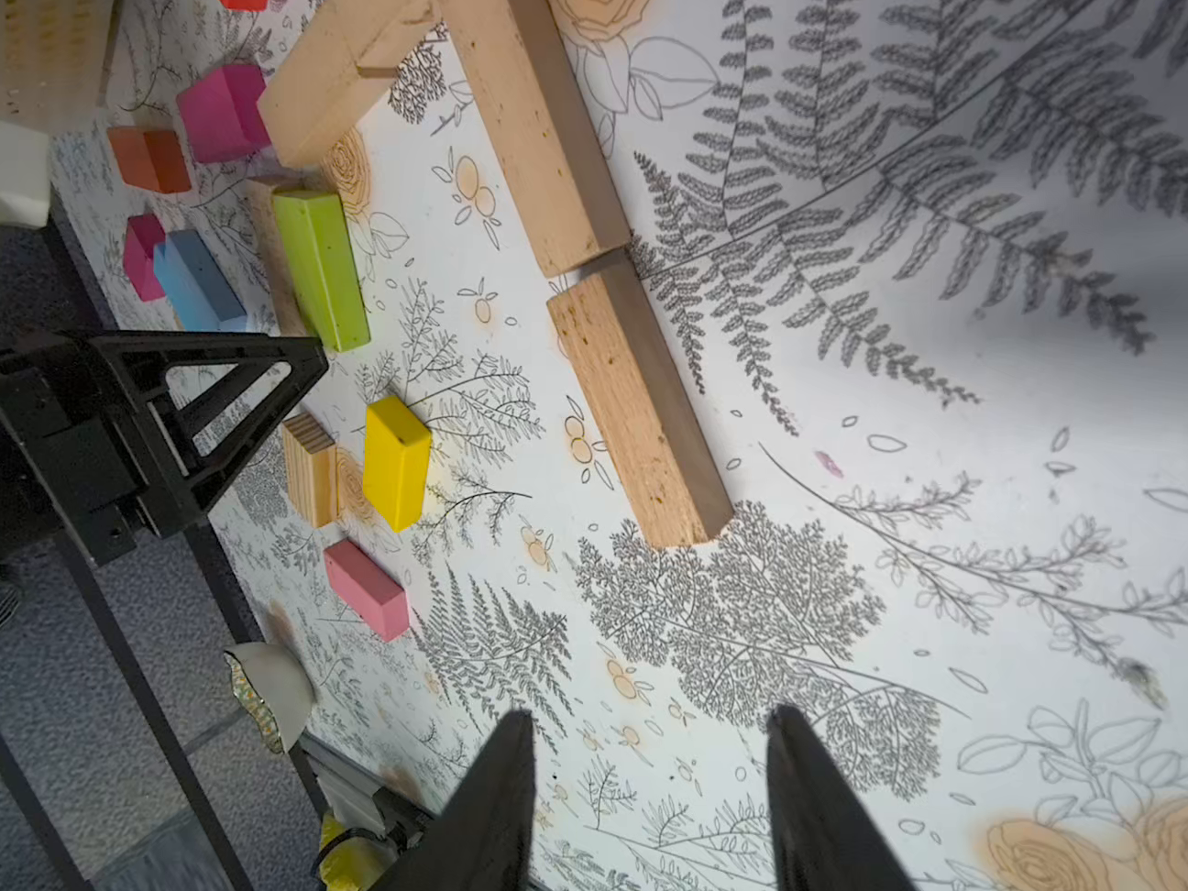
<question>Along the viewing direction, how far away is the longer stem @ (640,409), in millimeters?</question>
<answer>169 mm.</answer>
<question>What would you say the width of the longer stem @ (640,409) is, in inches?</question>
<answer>1.1 in.</answer>
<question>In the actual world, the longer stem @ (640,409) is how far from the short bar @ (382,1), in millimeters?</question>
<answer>134 mm.</answer>
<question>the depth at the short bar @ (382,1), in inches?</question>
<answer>7.0 in.</answer>
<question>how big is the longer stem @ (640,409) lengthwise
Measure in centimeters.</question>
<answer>7.6 cm.</answer>
